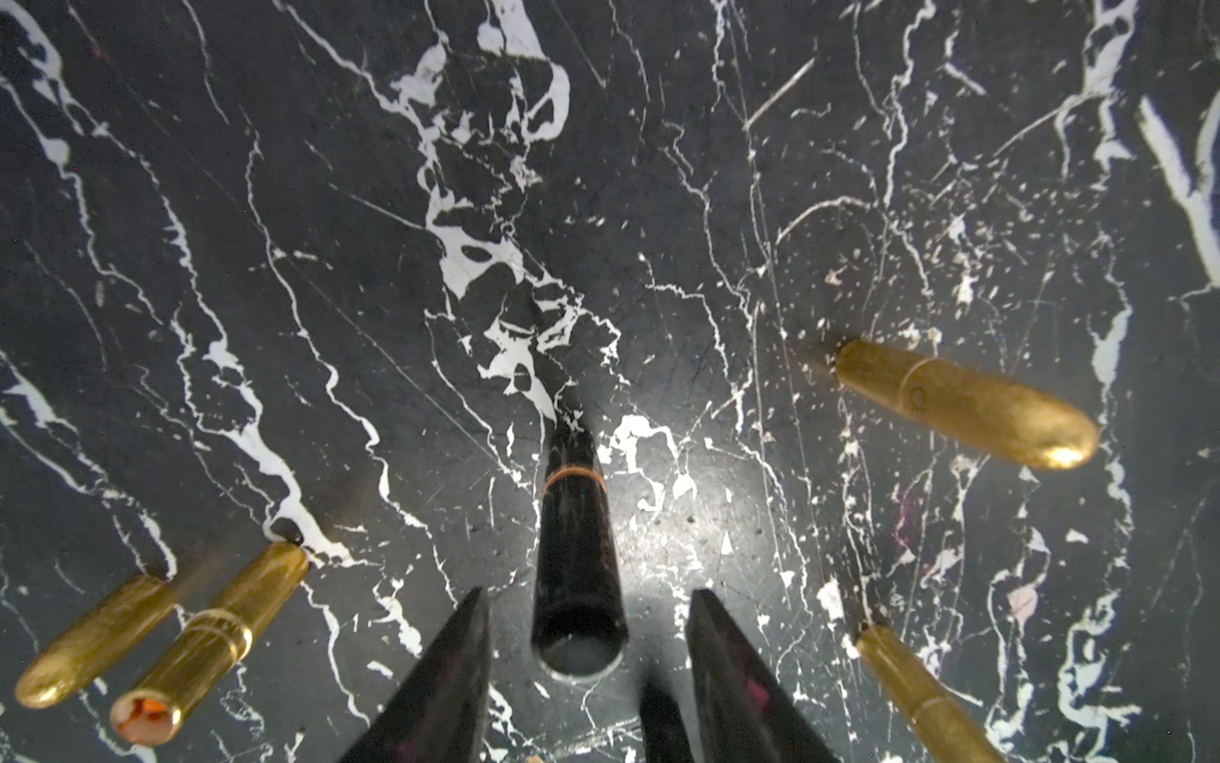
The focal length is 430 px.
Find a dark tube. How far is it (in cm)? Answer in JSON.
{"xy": [578, 639], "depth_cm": 8.7}
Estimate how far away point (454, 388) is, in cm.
15.3
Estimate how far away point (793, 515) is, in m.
0.175
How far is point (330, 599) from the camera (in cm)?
17.0
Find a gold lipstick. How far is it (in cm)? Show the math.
Location: (150, 711)
Edge pixels: (188, 622), (235, 665)
Size in pixels = sqrt((235 - 188)**2 + (665 - 622)**2) = 64 px
Actual size ~ 1.8 cm
Distance = focal length * actual size / size in pixels = 430 * 1.8 / 64 = 12.1 cm
